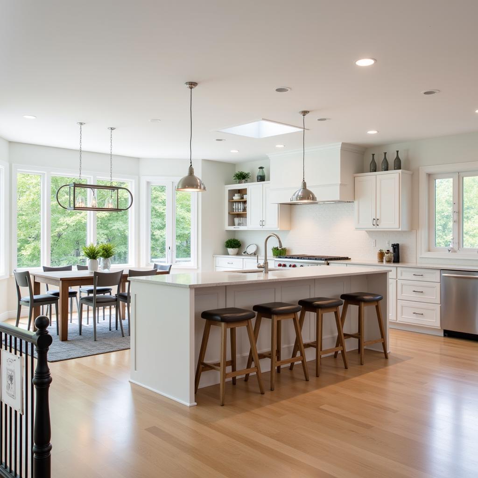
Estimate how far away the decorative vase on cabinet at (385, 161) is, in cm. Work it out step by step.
Edge pixels: (385, 152), (384, 171)
Real size: about 27.4 cm
Size in the image = sqrt((385 - 384)^2 + (171 - 152)^2) = 19 px
Focal length: about 470 px
Depth = focal length * real size / size in the image = 470 * 27.4 / 19 = 677.8 cm
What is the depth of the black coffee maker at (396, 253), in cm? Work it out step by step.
Edge pixels: (395, 243), (395, 263)
Real size: about 28.0 cm
Size in the image = 263 - 243 = 20 px
Depth = focal length * real size / size in the image = 470 * 28.0 / 20 = 658.0 cm
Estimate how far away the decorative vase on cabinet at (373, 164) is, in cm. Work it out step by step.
Edge pixels: (373, 153), (373, 172)
Real size: about 27.3 cm
Size in the image = 172 - 153 = 19 px
Depth = focal length * real size / size in the image = 470 * 27.3 / 19 = 675.3 cm
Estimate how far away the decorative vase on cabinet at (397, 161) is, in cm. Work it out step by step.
Edge pixels: (396, 150), (397, 170)
Real size: about 27.8 cm
Size in the image = sqrt((397 - 396)^2 + (170 - 150)^2) = 20 px
Depth = focal length * real size / size in the image = 470 * 27.8 / 20 = 653.3 cm
